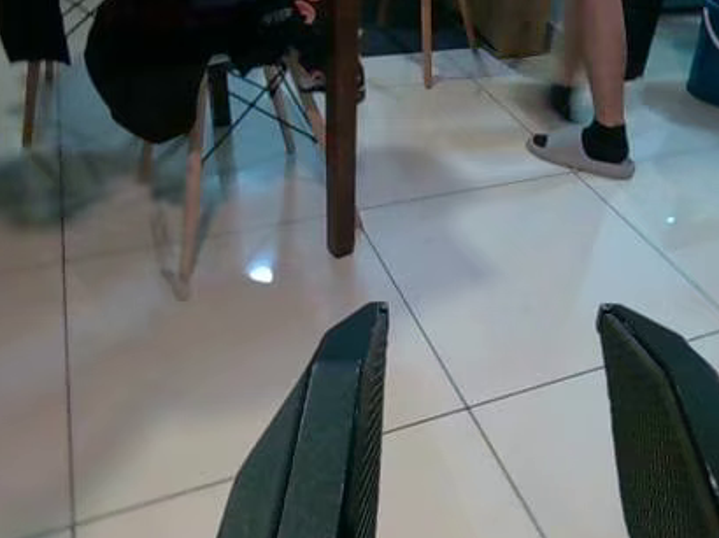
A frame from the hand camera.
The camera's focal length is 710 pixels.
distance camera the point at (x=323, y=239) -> 130.3 centimetres
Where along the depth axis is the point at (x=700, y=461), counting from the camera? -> 7.2 centimetres
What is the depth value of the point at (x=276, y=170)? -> 147.7 centimetres
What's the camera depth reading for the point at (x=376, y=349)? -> 9.7 centimetres
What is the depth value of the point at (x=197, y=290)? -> 119.0 centimetres
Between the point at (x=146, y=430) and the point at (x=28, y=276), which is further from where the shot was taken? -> The point at (x=28, y=276)
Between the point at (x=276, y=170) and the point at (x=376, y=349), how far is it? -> 140.8 centimetres
